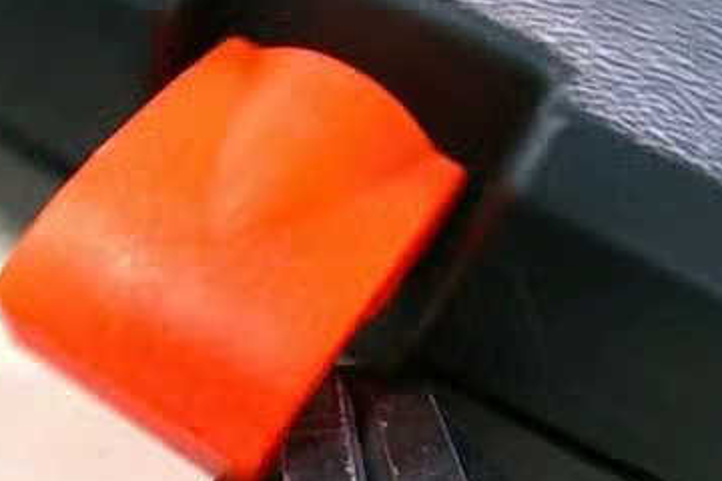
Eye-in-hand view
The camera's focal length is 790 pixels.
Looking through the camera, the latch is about 69 millimetres away.
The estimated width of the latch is 29 millimetres.
